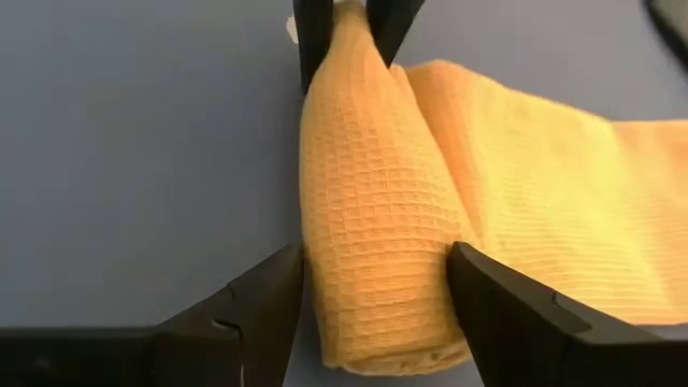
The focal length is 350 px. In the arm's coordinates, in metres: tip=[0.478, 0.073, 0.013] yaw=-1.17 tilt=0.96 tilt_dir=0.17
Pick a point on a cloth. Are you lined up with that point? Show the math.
Cloth: pixel (562, 172)
Where the gripper would land, going straight down: (378, 254)
Gap right in the picture ≈ 0.124 m
Gap up in the picture ≈ 0.072 m
Picture right, in the arm's axes = (cos(yaw), sin(yaw)) = (cos(-1.17), sin(-1.17)) = (0.390, -0.921)
Picture up, in the arm's axes = (-sin(yaw), cos(yaw)) = (0.921, 0.390)
Move = gap right · picture right + gap up · picture up = 0.124 · (0.390, -0.921) + 0.072 · (0.921, 0.390) = (0.115, -0.086) m
Goal = tip + move = (0.478, 0.073) + (0.115, -0.086) = (0.593, -0.013) m
Length of the move = √(0.115² + (-0.086)²) = 0.144 m
Lined up (within 0.02 m)? 0.144 ≥ 0.02, so no
